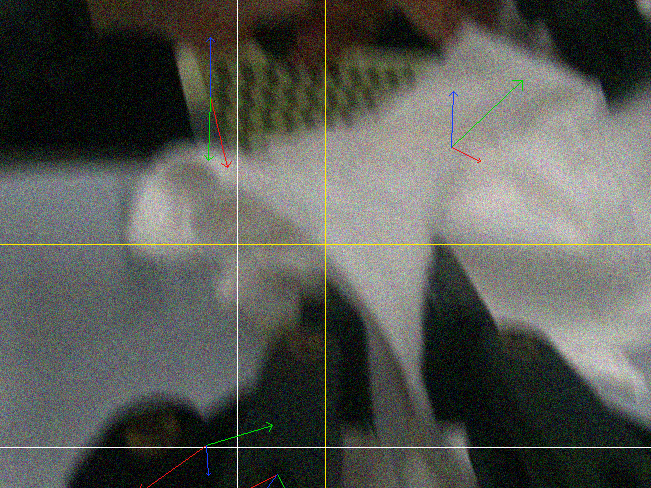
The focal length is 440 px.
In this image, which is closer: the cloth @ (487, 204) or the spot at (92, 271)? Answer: The cloth @ (487, 204)
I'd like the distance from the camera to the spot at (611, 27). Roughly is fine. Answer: 122 millimetres
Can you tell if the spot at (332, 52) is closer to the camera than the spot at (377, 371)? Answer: No
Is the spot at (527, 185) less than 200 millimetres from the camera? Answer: Yes
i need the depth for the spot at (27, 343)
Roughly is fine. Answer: 205 millimetres
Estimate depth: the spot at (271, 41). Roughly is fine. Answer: 167 millimetres
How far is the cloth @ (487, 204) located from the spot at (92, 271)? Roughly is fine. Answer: 209 millimetres
